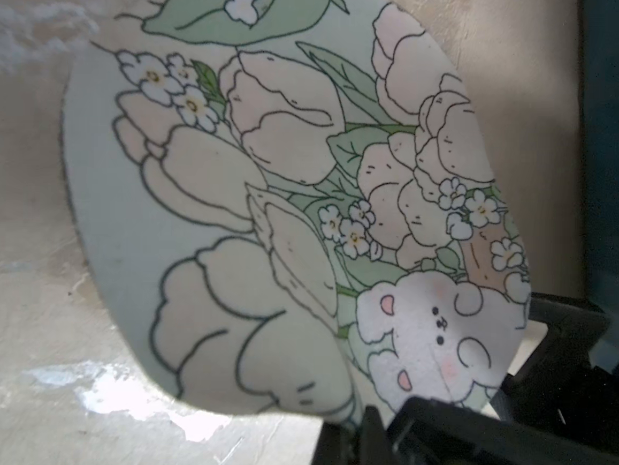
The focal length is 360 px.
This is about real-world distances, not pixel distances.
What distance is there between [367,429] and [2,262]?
115 millimetres

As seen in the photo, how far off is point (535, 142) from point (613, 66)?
0.151 feet

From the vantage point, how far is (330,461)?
0.076 m

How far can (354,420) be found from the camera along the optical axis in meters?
0.082

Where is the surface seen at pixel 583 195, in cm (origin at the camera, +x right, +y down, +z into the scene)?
(16.4, -2.0, 19.0)

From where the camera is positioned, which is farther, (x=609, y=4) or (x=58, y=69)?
(x=609, y=4)

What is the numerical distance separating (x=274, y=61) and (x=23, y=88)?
72 millimetres

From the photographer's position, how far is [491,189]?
0.543 ft

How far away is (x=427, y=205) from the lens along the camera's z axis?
0.498 feet

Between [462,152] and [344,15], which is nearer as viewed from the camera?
[344,15]

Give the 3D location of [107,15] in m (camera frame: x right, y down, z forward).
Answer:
(-0.059, -0.061, 0.117)

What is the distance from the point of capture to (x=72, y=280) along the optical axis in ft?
0.422

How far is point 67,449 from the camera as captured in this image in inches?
5.46

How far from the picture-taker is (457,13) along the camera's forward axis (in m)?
0.147

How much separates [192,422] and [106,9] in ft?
0.446

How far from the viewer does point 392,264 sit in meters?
0.138

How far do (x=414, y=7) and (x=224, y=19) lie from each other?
3.01 inches

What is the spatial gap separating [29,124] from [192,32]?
5.3cm

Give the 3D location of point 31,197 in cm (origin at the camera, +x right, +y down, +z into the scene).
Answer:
(-8.1, -1.0, 12.1)

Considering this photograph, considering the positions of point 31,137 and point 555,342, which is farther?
point 555,342

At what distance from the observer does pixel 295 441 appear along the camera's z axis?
0.165 m
